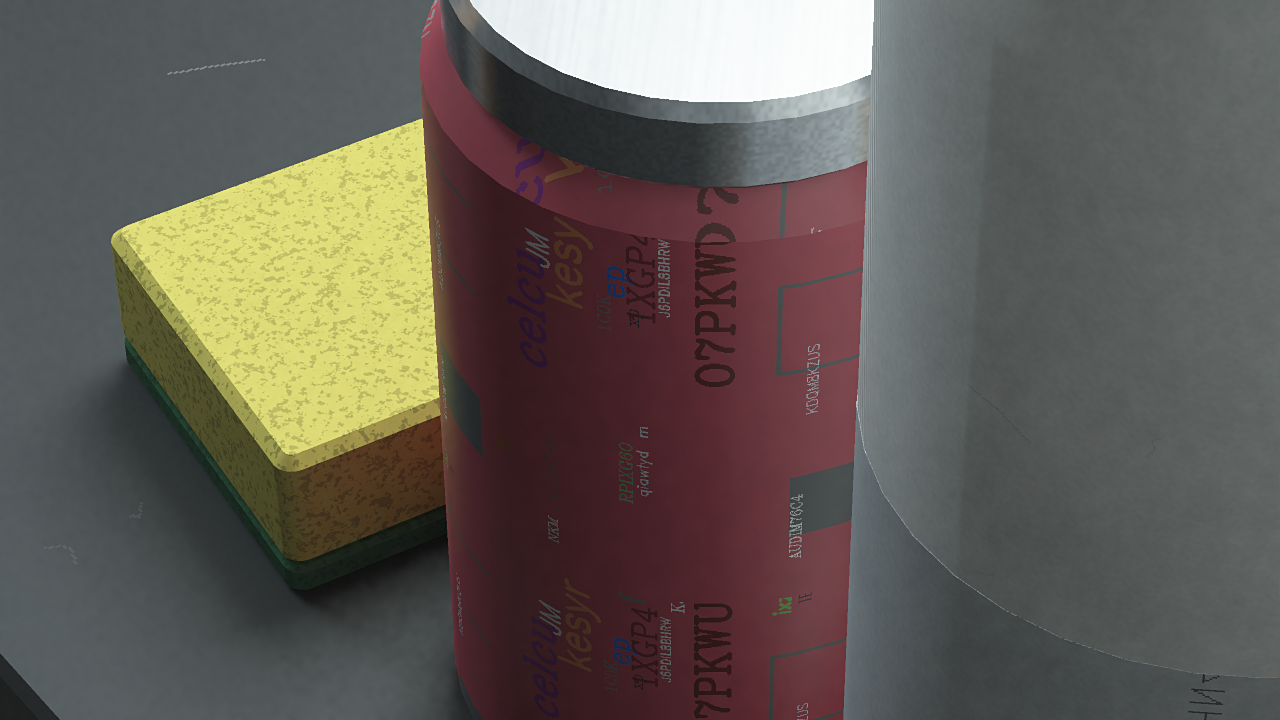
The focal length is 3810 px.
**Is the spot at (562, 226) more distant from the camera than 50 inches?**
no

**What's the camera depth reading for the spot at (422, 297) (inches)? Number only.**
26.0

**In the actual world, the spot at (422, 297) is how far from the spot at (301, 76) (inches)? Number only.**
4.3

